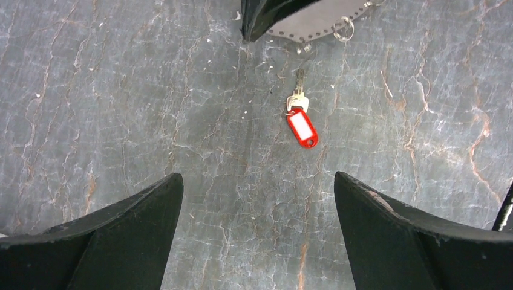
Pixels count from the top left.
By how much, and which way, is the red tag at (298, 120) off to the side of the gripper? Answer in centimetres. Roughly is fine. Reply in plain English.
The left-right offset of the red tag at (298, 120) with respect to the end effector is 5 cm to the right.
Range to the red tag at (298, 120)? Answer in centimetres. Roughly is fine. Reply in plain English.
The red tag at (298, 120) appears at a camera distance of 29 cm.
